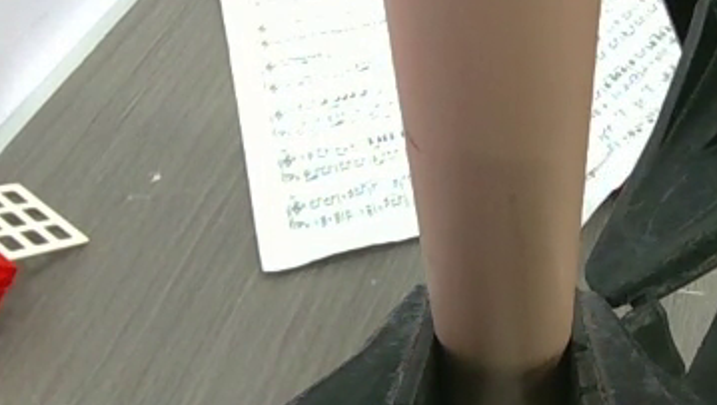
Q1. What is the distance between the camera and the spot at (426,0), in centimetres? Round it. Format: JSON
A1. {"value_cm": 7}

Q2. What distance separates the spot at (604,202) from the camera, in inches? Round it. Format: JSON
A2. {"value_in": 19}

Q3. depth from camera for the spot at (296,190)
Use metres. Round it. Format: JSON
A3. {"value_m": 0.54}

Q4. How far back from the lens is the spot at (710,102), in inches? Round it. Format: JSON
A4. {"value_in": 7}

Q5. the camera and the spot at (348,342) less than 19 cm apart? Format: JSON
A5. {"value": false}

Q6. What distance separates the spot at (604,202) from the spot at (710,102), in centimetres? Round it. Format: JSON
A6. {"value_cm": 30}

